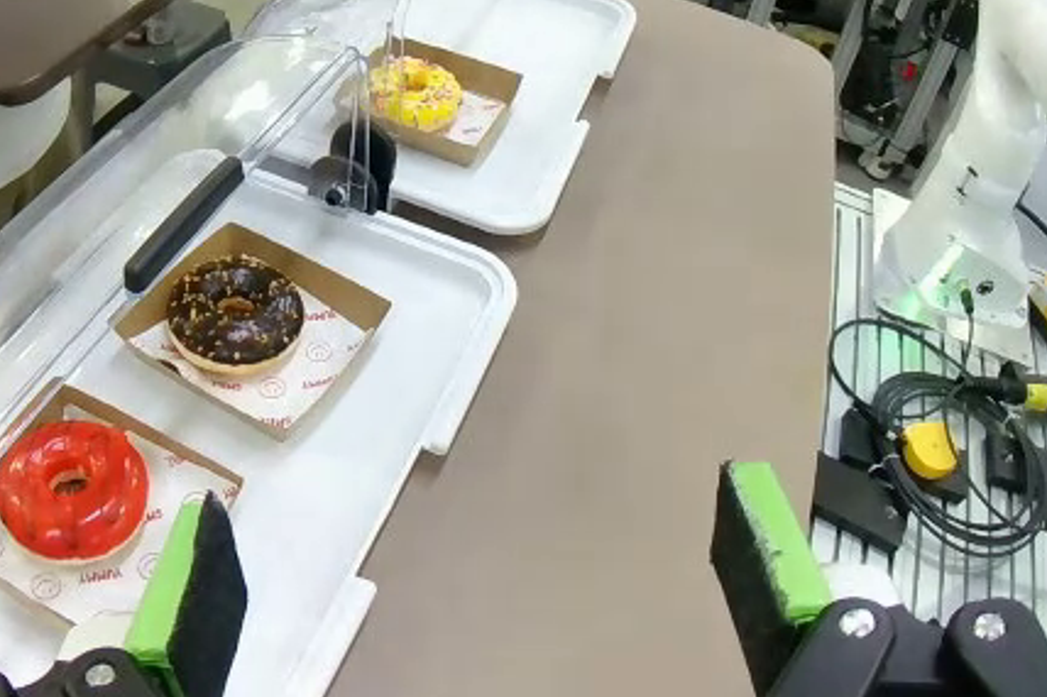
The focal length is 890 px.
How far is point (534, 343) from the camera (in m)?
0.635
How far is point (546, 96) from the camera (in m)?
0.850
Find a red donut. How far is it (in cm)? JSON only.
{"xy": [69, 490], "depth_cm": 46.8}
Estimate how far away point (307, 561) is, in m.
0.486
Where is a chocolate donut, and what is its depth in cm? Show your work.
Pixel: (233, 314)
Endpoints: (167, 315), (302, 315)
Apparent size = 302 - 167 = 135 px
Actual size ≈ 9.0 cm
Depth = focal length · actual size / apparent size = 890 · 9.0 / 135 = 59.3 cm
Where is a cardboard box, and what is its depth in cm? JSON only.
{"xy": [277, 399], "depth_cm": 55.5}
